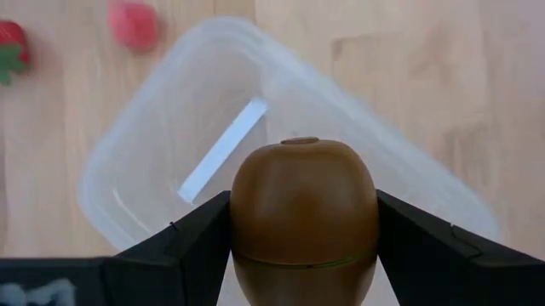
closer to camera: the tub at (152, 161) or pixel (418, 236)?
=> pixel (418, 236)
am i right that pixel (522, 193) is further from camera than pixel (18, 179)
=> no
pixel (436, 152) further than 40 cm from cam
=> no
